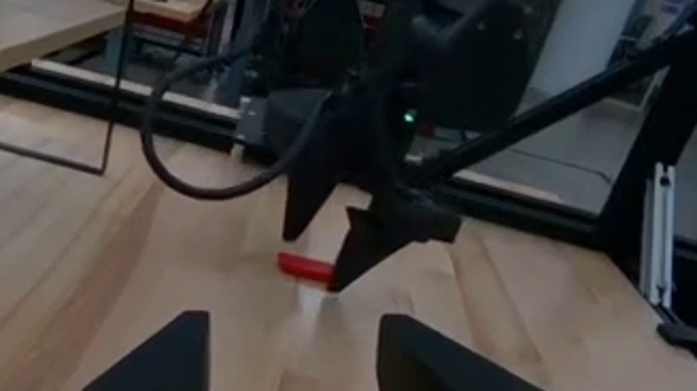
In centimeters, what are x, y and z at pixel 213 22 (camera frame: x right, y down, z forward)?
(-47.7, -60.5, 239.3)

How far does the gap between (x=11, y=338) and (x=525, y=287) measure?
0.439 m

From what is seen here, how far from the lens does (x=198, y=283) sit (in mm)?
470

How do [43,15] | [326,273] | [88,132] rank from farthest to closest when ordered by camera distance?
[88,132]
[326,273]
[43,15]

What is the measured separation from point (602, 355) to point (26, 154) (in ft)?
1.665

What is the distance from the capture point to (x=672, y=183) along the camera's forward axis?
2.468 feet

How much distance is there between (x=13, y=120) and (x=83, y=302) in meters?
0.326

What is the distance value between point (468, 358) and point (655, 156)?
2.375ft

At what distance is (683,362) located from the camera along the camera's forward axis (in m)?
0.591

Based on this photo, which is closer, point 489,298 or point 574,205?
point 489,298

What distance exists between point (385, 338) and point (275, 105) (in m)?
0.377

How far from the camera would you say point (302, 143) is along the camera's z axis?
446 mm

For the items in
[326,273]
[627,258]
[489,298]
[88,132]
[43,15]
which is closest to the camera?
[43,15]

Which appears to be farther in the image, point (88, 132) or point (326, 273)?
point (88, 132)

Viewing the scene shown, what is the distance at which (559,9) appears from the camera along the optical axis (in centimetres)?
467.8

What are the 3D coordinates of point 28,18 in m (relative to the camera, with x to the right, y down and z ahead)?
(-0.205, -0.115, 0.422)

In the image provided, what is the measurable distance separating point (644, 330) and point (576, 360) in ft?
0.395

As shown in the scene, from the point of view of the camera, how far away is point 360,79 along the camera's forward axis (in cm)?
44.7

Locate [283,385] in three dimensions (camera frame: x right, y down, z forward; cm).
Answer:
(-3.9, 11.1, 39.7)

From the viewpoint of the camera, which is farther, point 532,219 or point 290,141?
point 532,219

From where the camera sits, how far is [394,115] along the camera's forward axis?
43.2 centimetres

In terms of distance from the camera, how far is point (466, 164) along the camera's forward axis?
0.776 meters

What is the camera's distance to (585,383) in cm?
51.0
